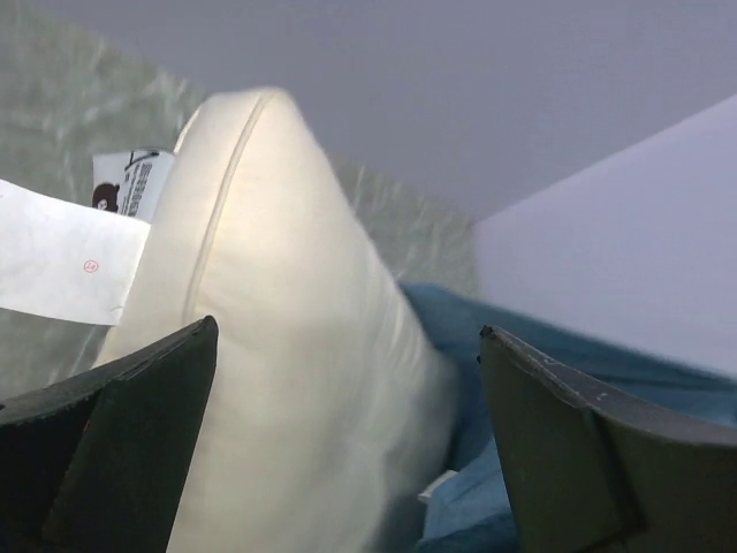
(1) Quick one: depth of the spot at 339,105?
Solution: 0.695m
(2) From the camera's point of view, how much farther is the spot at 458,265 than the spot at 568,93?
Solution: 0.249m
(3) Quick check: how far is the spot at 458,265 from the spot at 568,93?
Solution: 0.384m
